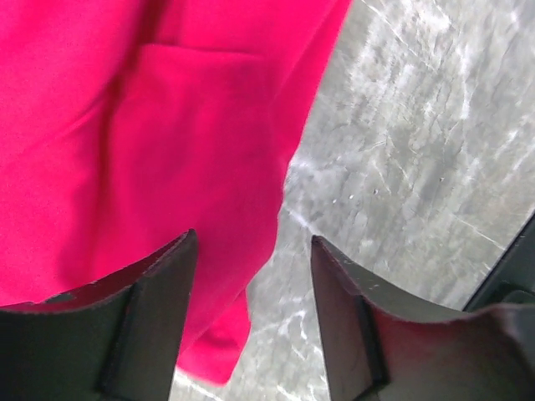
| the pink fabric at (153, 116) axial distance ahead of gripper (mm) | 46 |
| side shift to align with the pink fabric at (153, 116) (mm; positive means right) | -47 |
